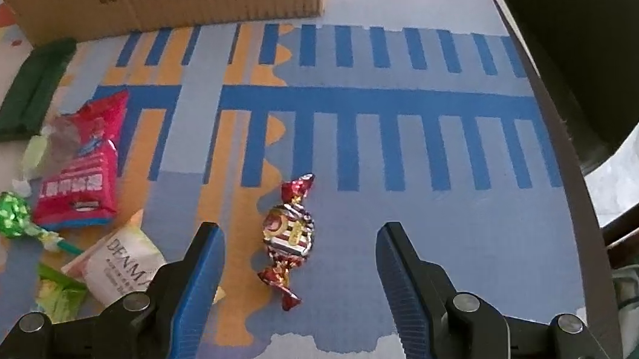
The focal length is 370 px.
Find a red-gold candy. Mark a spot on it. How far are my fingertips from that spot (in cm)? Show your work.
Where the fingertips would meet: pixel (303, 233), depth ≈ 12.9 cm
Red-gold candy: pixel (286, 228), depth ≈ 14.8 cm
Ahead = object depth - fingertip depth = 14.8 - 12.9 = 1.9 cm
Right of the fingertips ≈ -0.7 cm
Down from the fingertips ≈ 0.3 cm
Distance = √(ahead² + right² + down²) = √(1.9² + (-0.7)² + 0.3²) = 2.0 cm
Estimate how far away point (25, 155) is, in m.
0.178
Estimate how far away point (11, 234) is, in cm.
14.5
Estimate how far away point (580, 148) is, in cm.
44.0
